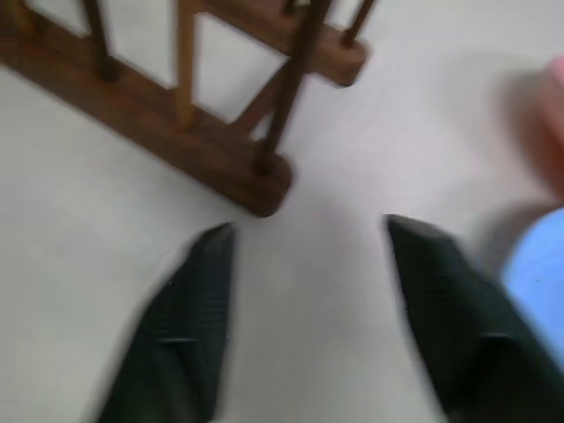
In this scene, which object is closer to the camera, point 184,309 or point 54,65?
point 184,309

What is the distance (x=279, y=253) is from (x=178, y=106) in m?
0.070

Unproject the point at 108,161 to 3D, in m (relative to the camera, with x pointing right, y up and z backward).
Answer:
(-0.073, 0.021, -0.150)

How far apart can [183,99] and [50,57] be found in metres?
0.074

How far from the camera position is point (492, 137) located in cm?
21.8

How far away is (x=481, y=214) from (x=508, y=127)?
8.3 centimetres

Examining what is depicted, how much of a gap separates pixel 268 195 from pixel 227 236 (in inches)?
2.24

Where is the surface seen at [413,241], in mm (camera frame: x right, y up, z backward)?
(32, -7, -82)

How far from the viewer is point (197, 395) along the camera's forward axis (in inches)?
2.50

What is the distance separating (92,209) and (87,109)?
48mm

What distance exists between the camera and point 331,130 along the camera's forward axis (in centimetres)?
18.9

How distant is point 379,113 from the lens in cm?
20.6

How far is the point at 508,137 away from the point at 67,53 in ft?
0.828

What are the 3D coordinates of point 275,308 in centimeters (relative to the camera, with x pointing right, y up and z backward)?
(-0.1, -3.5, -12.3)

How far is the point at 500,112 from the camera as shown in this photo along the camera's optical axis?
231 millimetres

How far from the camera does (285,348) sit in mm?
111

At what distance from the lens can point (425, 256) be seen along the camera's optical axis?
0.250 ft

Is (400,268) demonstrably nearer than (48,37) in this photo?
Yes

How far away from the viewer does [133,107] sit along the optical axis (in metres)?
0.146

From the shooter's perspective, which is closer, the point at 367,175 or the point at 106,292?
the point at 106,292

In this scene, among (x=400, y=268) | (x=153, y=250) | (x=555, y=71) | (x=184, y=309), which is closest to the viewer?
(x=184, y=309)

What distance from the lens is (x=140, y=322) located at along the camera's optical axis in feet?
0.211

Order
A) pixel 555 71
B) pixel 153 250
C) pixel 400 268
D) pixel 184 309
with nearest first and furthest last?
pixel 184 309 < pixel 400 268 < pixel 153 250 < pixel 555 71
